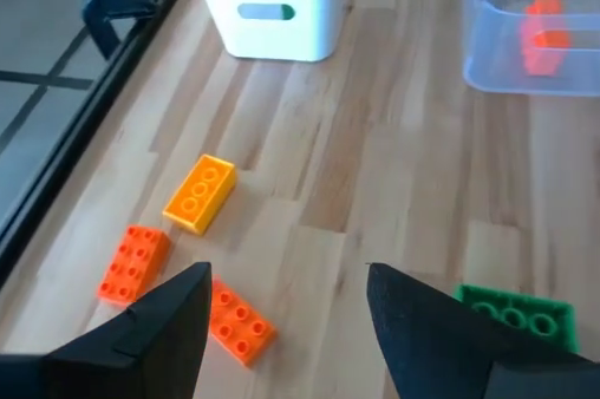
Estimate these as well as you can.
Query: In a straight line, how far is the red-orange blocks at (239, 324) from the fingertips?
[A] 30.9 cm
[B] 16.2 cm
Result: [B]
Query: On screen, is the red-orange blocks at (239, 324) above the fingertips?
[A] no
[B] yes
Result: [A]
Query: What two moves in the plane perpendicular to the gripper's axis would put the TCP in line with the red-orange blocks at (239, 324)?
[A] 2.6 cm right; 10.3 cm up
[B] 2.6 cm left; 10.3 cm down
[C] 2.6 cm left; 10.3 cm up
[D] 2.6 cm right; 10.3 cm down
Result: [B]
